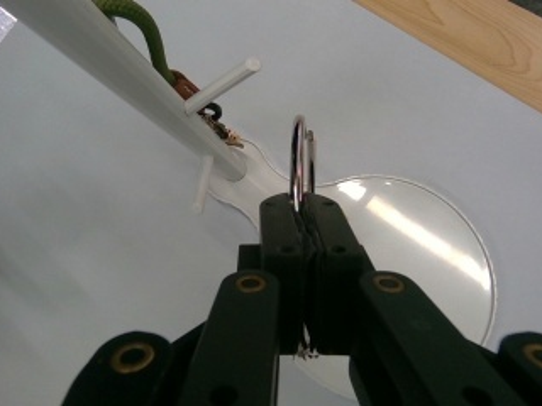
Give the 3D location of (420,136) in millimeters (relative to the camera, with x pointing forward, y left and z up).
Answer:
(299, -121, 54)

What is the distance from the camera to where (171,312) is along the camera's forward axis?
0.318m

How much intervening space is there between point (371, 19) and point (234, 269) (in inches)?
9.81

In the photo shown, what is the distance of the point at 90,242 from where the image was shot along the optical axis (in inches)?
13.52

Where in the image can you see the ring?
(298, 156)

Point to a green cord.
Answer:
(151,31)

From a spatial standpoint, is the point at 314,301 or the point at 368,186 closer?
the point at 314,301

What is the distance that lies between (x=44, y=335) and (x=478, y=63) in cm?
46.4

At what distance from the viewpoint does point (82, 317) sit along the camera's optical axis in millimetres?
334

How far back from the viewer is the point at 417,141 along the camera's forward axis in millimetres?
299

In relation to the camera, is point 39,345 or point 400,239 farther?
point 39,345

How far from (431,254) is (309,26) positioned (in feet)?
0.737

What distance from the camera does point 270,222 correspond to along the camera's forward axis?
0.099 meters

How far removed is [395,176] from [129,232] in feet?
0.786

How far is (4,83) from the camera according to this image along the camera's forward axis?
391mm

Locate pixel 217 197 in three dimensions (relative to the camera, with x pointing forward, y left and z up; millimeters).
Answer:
(313, 46, 5)

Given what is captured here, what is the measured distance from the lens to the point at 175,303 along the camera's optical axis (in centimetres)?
31.8

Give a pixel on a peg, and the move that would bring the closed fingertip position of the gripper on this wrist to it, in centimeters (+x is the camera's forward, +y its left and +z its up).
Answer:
(224, 85), offset (5.6, 2.8, 6.3)

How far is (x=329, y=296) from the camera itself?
0.082m

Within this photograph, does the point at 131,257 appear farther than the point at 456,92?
Yes
